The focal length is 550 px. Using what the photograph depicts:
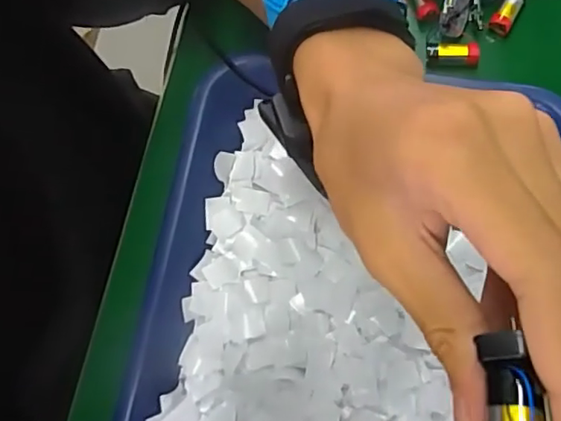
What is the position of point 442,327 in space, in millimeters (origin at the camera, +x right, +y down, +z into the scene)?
(44, 31, 147)

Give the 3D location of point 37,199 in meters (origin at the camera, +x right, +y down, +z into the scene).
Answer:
(-0.144, -0.010, 0.373)

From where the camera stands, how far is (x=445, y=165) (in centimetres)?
12.3

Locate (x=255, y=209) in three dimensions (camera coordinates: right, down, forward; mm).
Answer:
(-14, -2, 364)

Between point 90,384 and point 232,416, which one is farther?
point 90,384

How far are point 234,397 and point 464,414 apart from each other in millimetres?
238

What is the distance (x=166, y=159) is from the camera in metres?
0.40

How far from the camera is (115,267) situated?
410 millimetres

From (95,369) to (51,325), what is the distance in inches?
1.60

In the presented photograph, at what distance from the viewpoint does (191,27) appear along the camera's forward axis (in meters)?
0.37

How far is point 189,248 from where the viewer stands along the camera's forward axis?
1.189 feet

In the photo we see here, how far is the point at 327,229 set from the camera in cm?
35.8

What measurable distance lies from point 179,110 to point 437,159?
0.29m

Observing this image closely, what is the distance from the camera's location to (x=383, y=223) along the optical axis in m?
0.16

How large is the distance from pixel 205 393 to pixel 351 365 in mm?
88

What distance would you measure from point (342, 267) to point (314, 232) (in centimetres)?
2.9

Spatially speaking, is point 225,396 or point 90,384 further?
point 90,384

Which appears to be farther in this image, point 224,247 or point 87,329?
point 87,329

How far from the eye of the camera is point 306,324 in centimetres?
35.2

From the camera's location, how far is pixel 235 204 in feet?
1.20

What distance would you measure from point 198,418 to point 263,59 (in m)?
0.22
